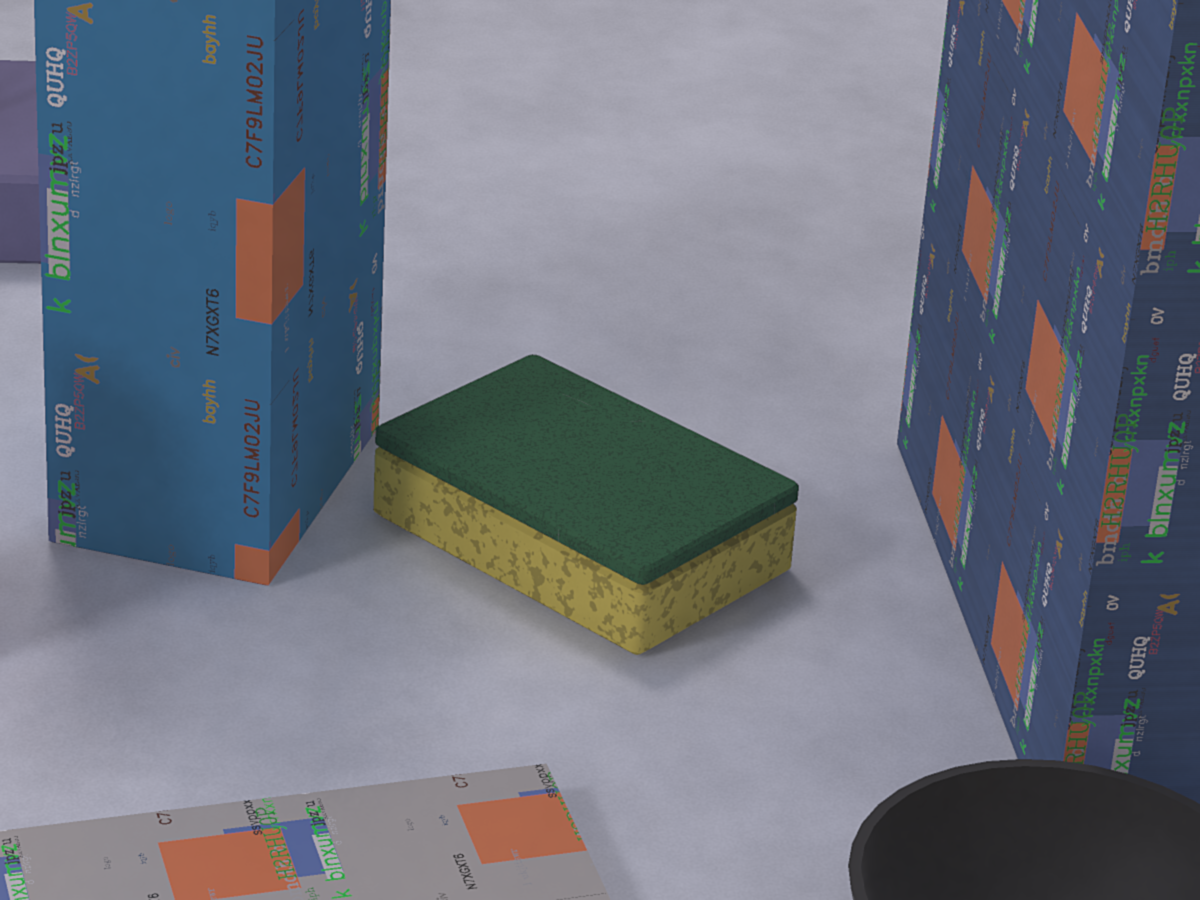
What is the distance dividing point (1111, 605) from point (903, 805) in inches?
2.73

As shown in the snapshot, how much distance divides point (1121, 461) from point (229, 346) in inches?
9.66

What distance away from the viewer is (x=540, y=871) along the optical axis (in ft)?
2.714

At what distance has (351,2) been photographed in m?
0.923

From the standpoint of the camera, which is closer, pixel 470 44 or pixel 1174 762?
pixel 1174 762

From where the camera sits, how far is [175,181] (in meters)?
0.894

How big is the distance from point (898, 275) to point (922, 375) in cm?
13.8

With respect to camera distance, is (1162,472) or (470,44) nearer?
(1162,472)

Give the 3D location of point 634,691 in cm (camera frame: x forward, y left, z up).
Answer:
(91.4, -0.9, -6.4)

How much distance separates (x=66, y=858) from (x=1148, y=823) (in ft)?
0.850

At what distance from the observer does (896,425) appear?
1.046 meters

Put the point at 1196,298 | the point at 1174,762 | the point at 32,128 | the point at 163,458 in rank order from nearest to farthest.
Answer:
the point at 1196,298
the point at 1174,762
the point at 163,458
the point at 32,128

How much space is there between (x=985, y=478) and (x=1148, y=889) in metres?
0.140

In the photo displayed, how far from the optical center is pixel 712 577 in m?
0.939

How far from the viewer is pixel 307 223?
92.1cm

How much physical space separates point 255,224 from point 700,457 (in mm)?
150

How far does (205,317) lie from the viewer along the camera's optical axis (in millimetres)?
912

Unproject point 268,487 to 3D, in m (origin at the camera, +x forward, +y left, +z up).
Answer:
(0.932, 0.089, -0.010)

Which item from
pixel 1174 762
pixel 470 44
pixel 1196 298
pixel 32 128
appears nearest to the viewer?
pixel 1196 298

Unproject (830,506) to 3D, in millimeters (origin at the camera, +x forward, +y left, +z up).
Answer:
(1003, -67, -16)

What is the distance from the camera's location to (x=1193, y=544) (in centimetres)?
82.4

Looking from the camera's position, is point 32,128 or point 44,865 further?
point 32,128

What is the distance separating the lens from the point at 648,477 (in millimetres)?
954
